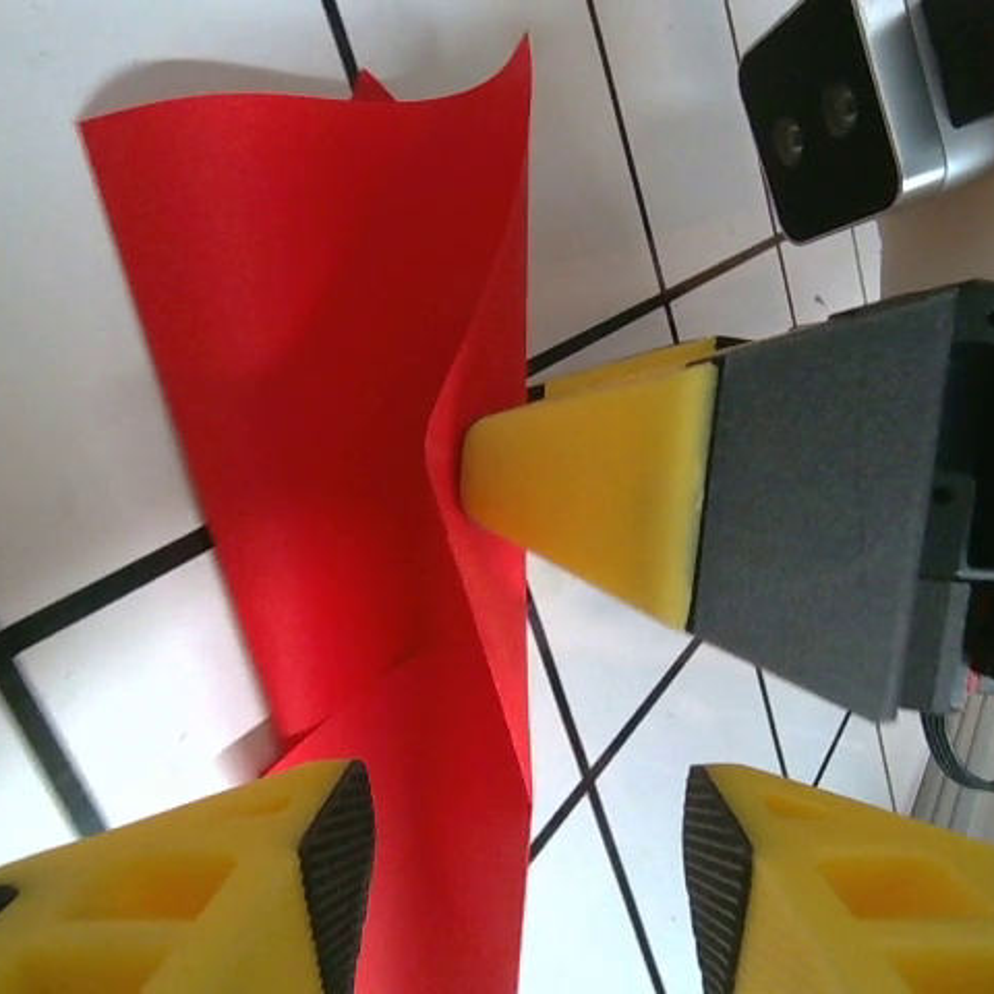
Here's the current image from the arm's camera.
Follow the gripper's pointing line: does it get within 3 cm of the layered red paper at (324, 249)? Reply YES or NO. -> NO
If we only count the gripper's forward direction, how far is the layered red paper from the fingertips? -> 8.2 cm
